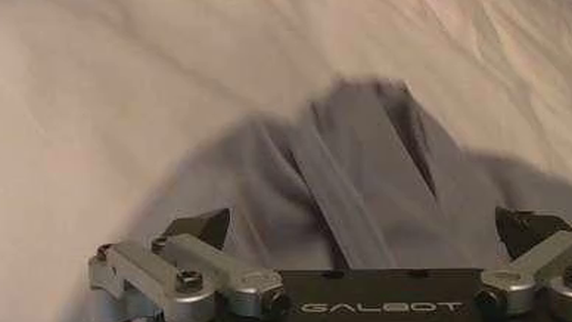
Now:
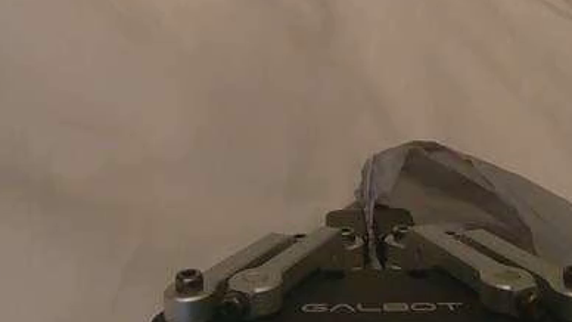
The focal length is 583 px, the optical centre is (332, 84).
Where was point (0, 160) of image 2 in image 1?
[156, 44]
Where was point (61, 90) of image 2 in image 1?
[174, 23]
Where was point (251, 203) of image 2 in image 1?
[264, 88]
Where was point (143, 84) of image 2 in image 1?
[211, 29]
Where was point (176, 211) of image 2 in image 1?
[231, 82]
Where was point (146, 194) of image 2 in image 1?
[218, 71]
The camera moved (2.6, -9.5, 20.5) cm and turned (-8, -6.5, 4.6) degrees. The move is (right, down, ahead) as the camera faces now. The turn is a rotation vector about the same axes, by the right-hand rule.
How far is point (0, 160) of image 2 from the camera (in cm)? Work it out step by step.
Match in image 1: (156, 44)
Lens distortion: small
Without the rotation = (156, 44) rotated by (8, 6.5, -4.6) degrees = (218, -25)
Shift in x = 218 - 0 = 218 px
Pixels from centre = 218 - 332 = -114 px
Depth = (focal length * move right - pixels from centre * move ahead) / shift = (583 * 2.6 - (-114) * 20.5) / 218 = (1515.8 - (-2337)) / 218 = 3852.8 / 218 = 17.7 cm
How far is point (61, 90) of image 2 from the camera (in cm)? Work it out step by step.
Match in image 1: (174, 23)
Lens distortion: small
Without the rotation = (174, 23) rotated by (8, 6.5, -4.6) degrees = (233, -48)
Shift in x = 233 - 61 = 172 px
Pixels from centre = 233 - 332 = -99 px
Depth = (focal length * move right - pixels from centre * move ahead) / shift = (583 * 2.6 - (-99) * 20.5) / 172 = (1515.8 - (-2029.5)) / 172 = 3545.3 / 172 = 20.6 cm
